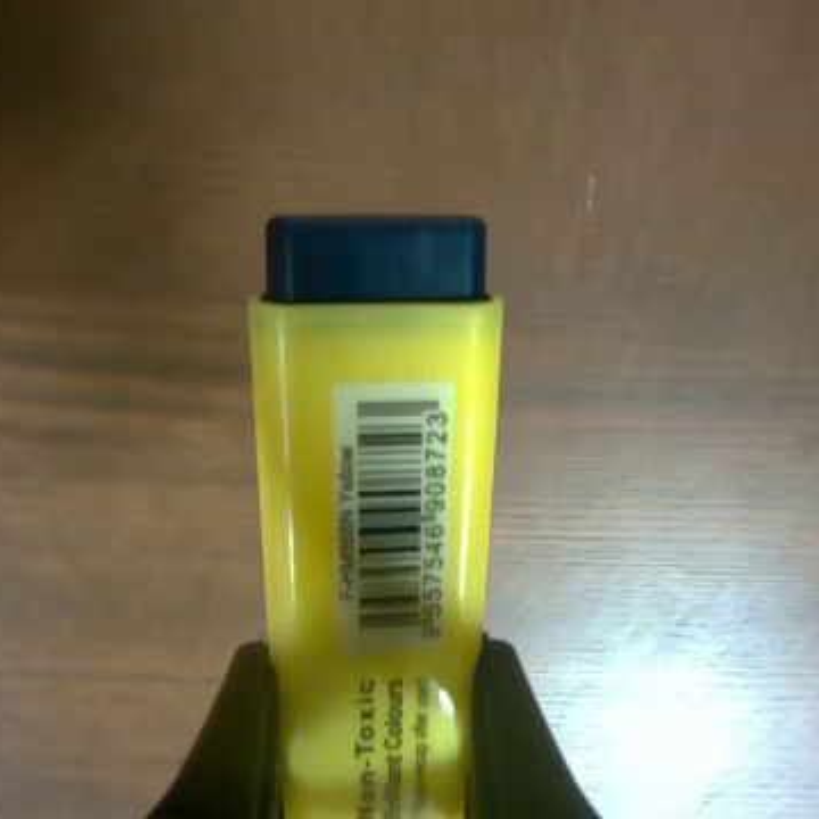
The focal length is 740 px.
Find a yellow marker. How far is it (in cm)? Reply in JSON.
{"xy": [376, 315], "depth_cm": 7.3}
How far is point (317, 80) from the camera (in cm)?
17.8
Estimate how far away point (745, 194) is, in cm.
18.8
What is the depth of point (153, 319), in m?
0.18
